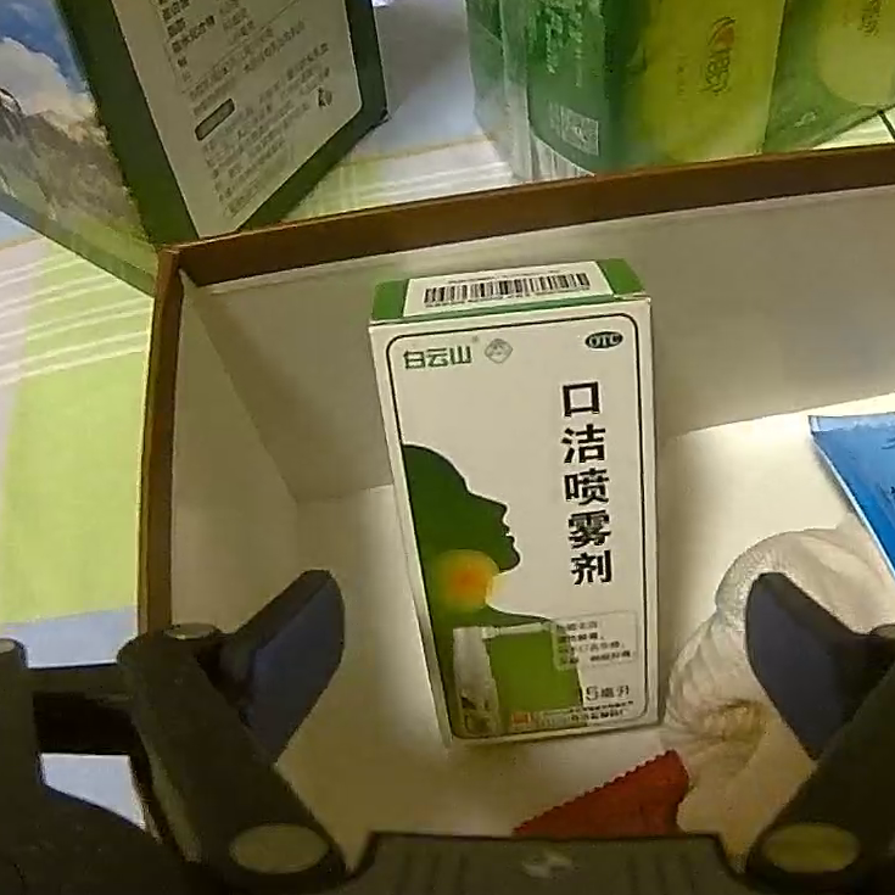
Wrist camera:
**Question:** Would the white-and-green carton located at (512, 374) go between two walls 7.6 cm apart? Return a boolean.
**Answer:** True

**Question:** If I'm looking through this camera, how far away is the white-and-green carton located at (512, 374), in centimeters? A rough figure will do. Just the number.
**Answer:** 18

